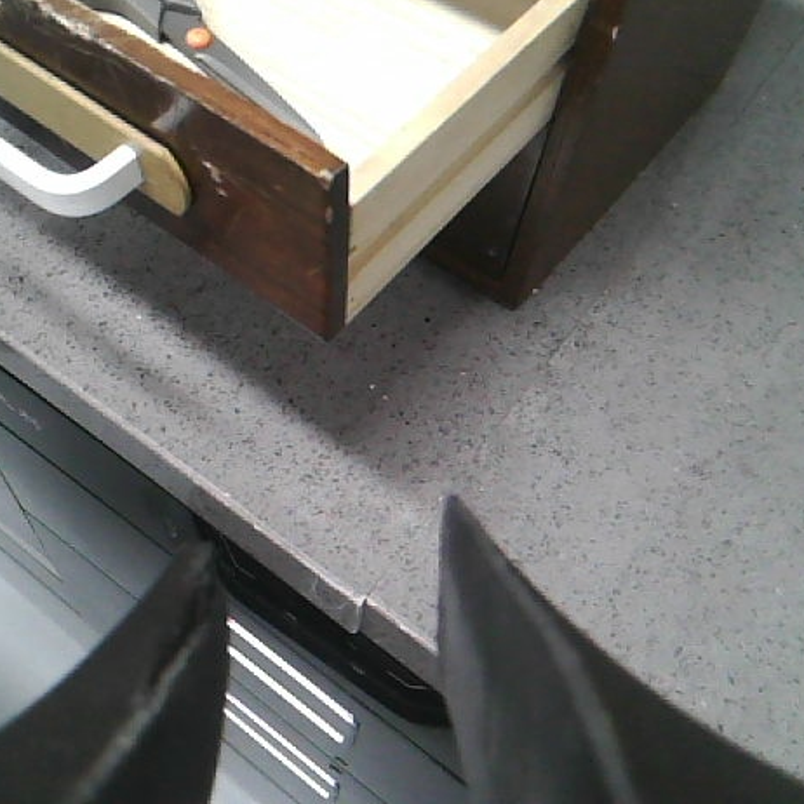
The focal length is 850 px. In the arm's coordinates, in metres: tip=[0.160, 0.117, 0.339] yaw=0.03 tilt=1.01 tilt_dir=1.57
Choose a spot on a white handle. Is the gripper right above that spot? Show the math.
White handle: pixel (84, 194)
Going straight down, the gripper lands: below the picture
Error right in the picture ≈ -0.075 m
Error up in the picture ≈ 0.163 m
Picture right, in the arm's axes = (cos(yaw), sin(yaw)) = (cos(0.03), sin(0.03)) = (1.000, 0.030)
Picture up, in the arm's axes = (-sin(yaw), cos(yaw)) = (-0.030, 1.000)
Move = error right × picture right + error up × picture up = -0.075 × (1.000, 0.030) + 0.163 × (-0.030, 1.000) = (-0.080, 0.161) m
Goal = tip + move = (0.160, 0.117) + (-0.080, 0.161) = (0.080, 0.278) m
Length of the move = √((-0.080)² + 0.161²) = 0.180 m
Lined up (within 0.02 m)? 0.180 ≥ 0.02, so no
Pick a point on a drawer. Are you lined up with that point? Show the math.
Drawer: pixel (423, 73)
Going straight down, the gripper lands: below the picture
Error right in the picture ≈ 0.044 m
Error up in the picture ≈ 0.267 m
Picture right, in the arm's axes = (cos(yaw), sin(yaw)) = (cos(0.03), sin(0.03)) = (1.000, 0.030)
Picture up, in the arm's axes = (-sin(yaw), cos(yaw)) = (-0.030, 1.000)
Move = error right × picture right + error up × picture up = 0.044 × (1.000, 0.030) + 0.267 × (-0.030, 1.000) = (0.036, 0.268) m
Goal = tip + move = (0.160, 0.117) + (0.036, 0.268) = (0.196, 0.385) m
Length of the move = √(0.036² + 0.268²) = 0.270 m
Lined up (within 0.02 m)? 0.270 ≥ 0.02, so no
